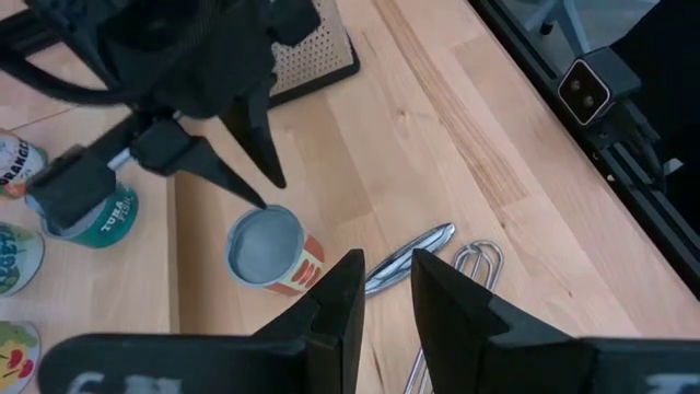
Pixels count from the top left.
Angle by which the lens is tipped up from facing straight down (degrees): 26
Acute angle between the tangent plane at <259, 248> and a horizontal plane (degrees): 8
